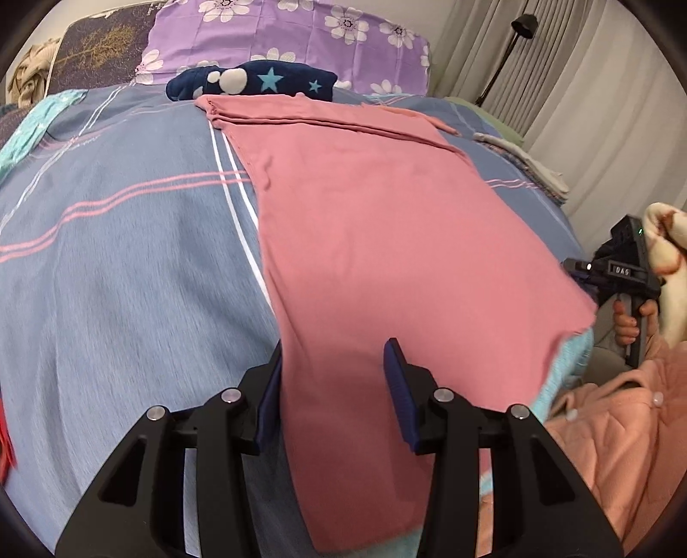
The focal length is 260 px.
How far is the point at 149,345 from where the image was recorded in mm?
96

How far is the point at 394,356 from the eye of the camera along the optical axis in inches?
4.01

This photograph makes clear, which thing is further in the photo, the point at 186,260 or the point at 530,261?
the point at 530,261

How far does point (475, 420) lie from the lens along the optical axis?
0.203 feet

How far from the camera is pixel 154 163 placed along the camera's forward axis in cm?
18.6

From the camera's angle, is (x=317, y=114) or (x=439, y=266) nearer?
(x=439, y=266)

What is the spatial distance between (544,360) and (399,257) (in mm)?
130

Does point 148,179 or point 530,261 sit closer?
point 148,179

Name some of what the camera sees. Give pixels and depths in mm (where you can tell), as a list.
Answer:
- floor lamp (520, 30)
- dark blue star-patterned garment (253, 81): 403 mm
- blue striped bedspread (128, 266): 117 mm
- pink garment (378, 240): 175 mm
- purple flowered pillow (292, 38)

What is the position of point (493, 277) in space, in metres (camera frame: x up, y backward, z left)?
(0.001, -0.180, -0.117)

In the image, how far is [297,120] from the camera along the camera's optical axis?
29.1 centimetres

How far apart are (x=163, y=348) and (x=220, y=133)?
248 mm

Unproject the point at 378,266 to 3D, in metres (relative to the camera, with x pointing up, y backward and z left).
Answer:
(0.007, -0.158, -0.022)

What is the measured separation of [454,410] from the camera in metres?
0.067

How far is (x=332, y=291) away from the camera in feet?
0.452

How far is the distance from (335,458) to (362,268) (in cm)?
10.2

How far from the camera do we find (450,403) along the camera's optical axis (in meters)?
0.070
